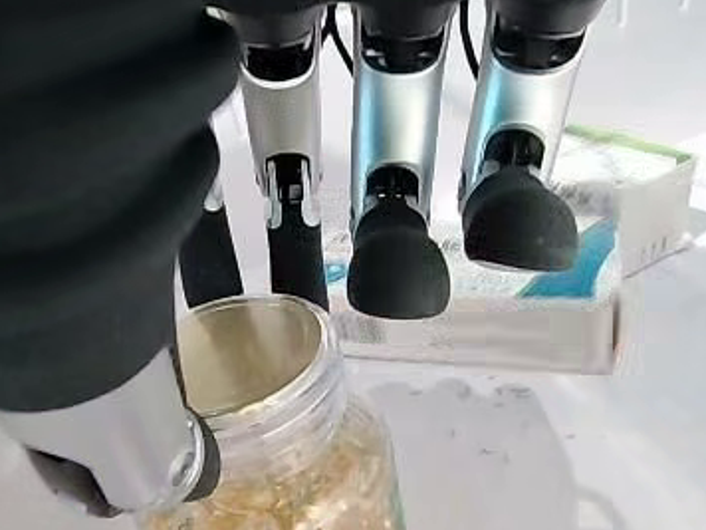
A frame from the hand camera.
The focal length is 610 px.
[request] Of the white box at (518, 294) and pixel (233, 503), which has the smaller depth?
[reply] Pixel (233, 503), it seems.
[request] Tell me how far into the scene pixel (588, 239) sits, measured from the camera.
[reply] Somewhere near 0.239 m.
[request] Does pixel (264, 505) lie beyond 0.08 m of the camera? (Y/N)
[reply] Y
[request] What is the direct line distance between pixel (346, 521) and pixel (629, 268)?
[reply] Straight line: 0.198 m.
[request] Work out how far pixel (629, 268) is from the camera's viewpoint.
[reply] It's about 0.264 m away.
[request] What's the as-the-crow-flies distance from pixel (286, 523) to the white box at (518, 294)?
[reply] Approximately 0.147 m.
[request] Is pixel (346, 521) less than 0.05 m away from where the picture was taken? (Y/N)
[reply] N
